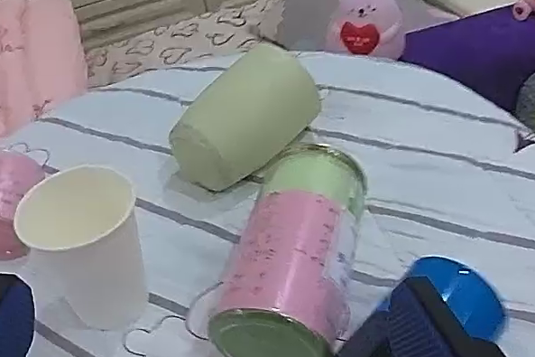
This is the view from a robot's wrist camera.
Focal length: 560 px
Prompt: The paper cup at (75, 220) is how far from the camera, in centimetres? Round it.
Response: Maybe 34 centimetres.

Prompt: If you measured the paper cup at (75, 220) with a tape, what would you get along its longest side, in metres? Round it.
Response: 0.10 metres or so.

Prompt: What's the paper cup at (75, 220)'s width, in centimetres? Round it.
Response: I'd put it at 6 centimetres.

